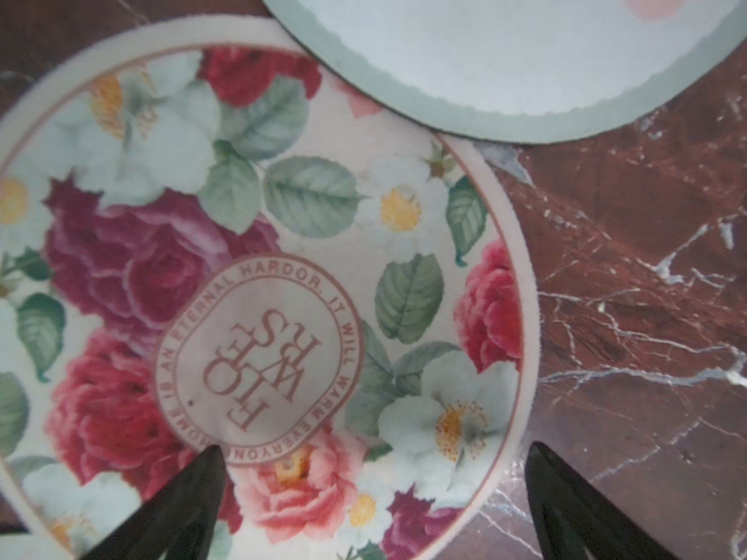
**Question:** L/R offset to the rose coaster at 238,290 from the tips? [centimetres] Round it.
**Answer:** Left by 4 centimetres.

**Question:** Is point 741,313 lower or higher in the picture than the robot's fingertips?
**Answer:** Higher.

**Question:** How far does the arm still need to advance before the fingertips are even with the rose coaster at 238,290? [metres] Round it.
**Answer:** 0.02 metres.

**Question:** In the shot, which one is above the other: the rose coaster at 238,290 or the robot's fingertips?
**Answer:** The rose coaster at 238,290.

